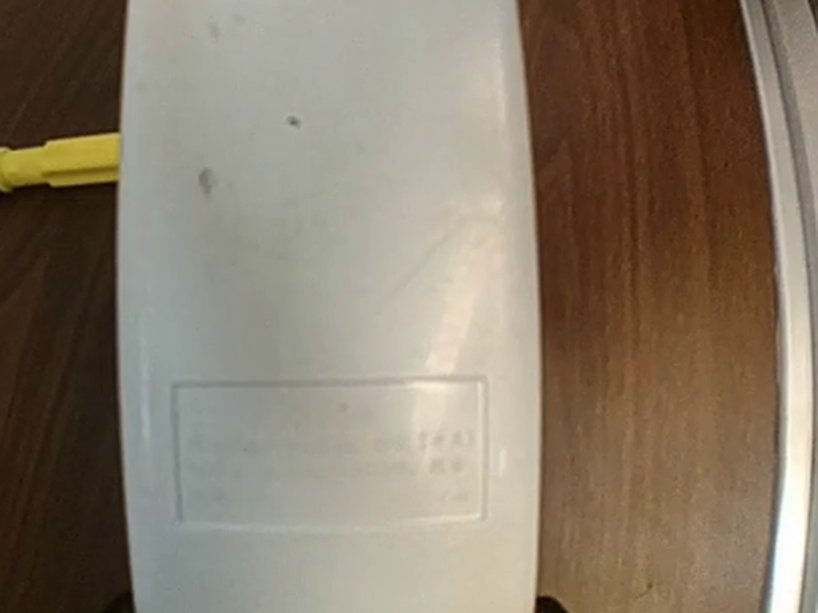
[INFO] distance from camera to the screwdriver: 24.9 cm
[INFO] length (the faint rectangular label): 3.7 cm
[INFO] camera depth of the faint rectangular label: 7.7 cm
